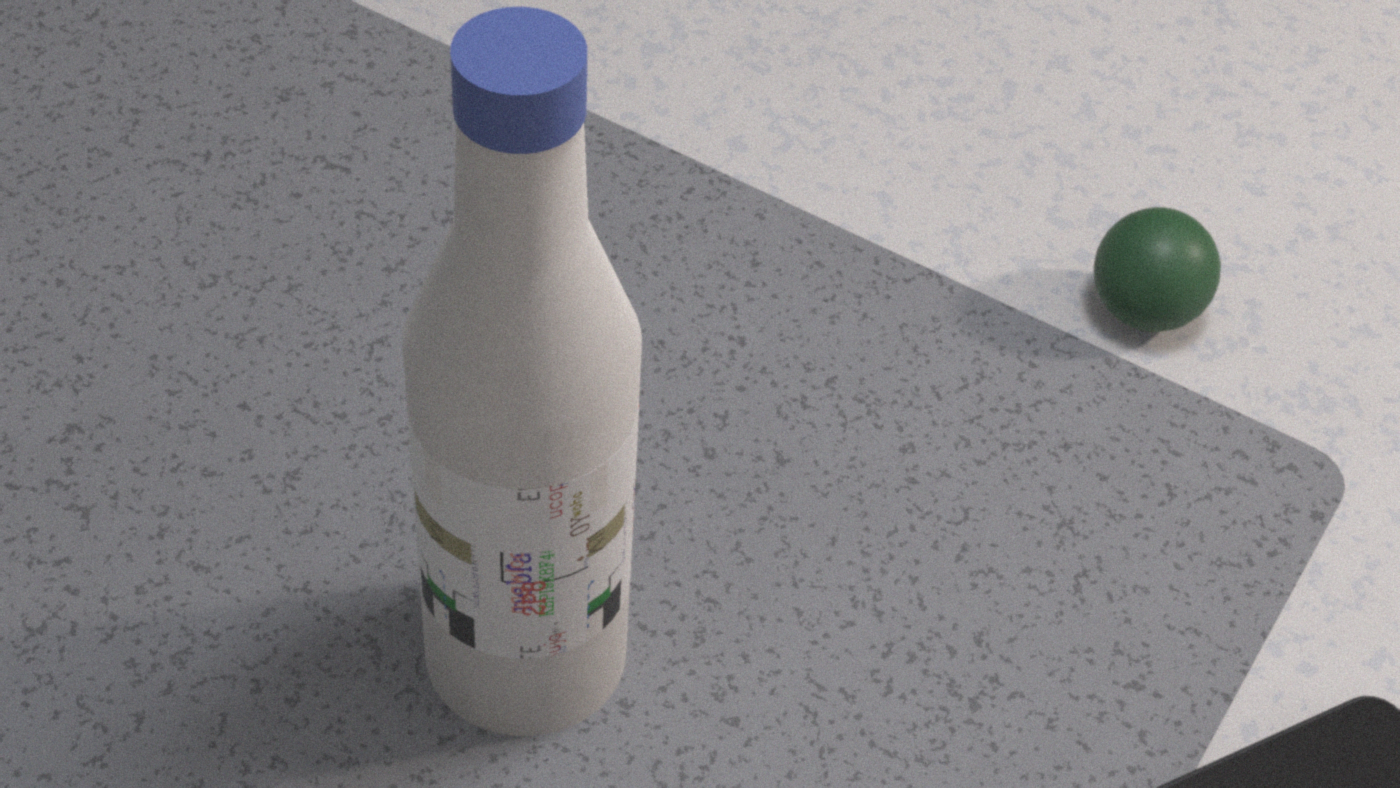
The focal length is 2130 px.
**Quick check: the ball at (1157,269) wider than 80 millimeters? Answer yes or no.**
No.

**Estimate the camera's range to the bottle at (522,398). Reply in plain English.**
Looks like 513 millimeters.

